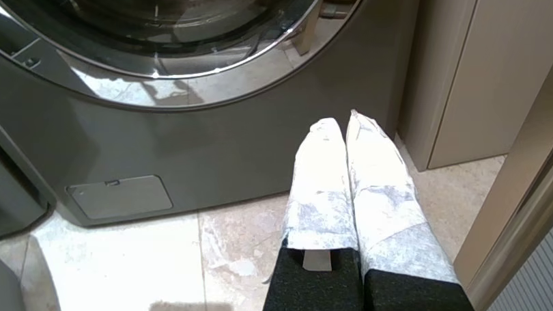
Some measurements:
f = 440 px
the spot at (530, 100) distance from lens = 31.2 in
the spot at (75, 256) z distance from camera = 34.1 in
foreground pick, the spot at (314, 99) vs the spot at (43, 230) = The spot at (314, 99)
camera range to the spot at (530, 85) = 29.8 in
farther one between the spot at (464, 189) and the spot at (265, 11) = The spot at (464, 189)
